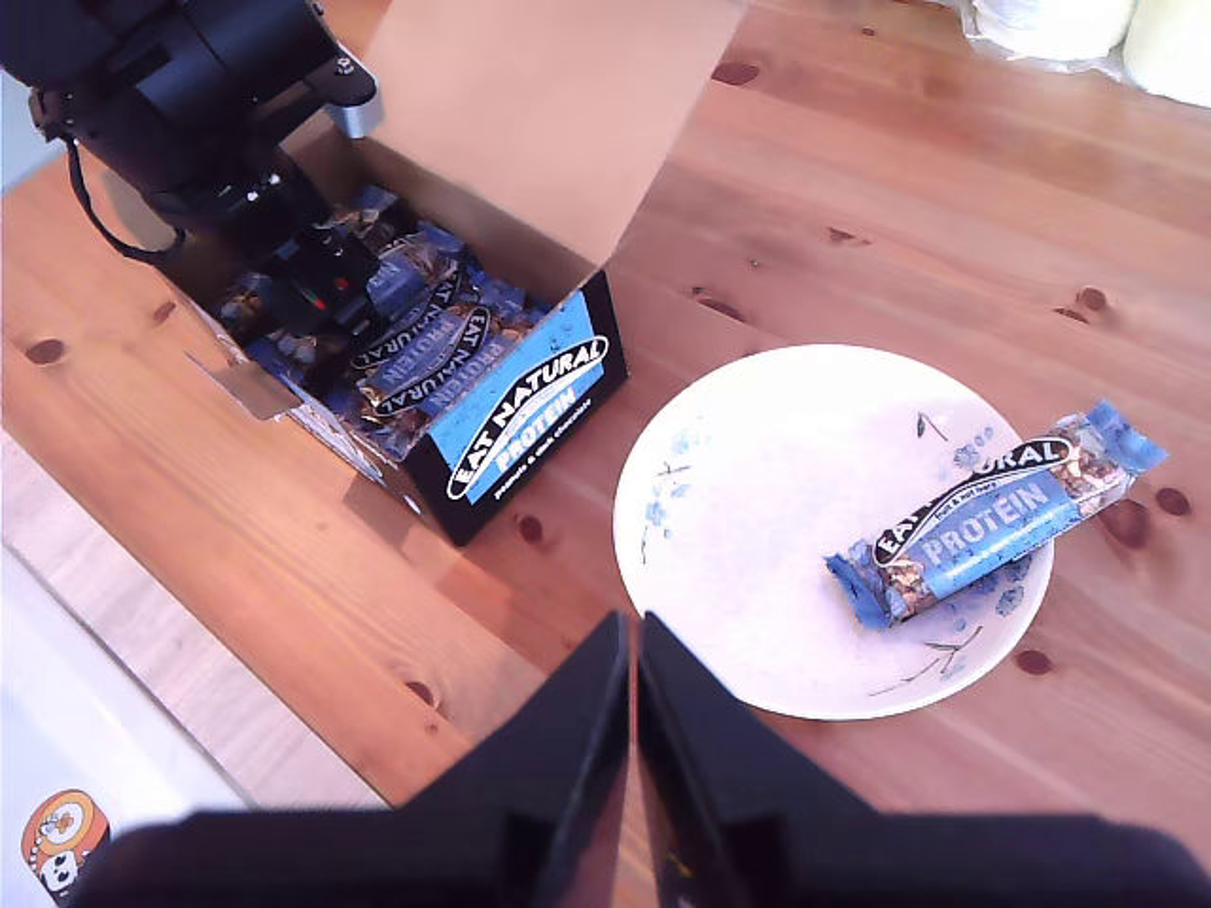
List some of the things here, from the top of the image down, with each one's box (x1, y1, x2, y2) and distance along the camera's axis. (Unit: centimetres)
- open cardboard box: [165, 0, 744, 545], 45.4 cm
- white floral plate: [613, 346, 1054, 719], 43.2 cm
- blue protein bar: [825, 401, 1167, 628], 35.7 cm

